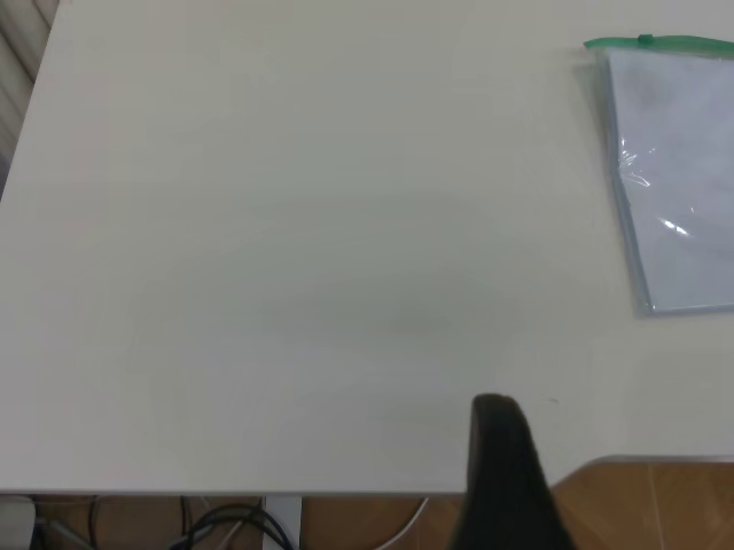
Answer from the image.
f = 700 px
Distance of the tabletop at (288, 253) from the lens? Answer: 52.4 cm
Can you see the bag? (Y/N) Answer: Y
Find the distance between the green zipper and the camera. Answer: 58.6 cm
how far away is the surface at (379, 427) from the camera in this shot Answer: 46.7 cm
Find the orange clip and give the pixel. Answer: The camera can't see the orange clip from here.
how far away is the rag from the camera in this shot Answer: I can't tell, because I don't see any rag.
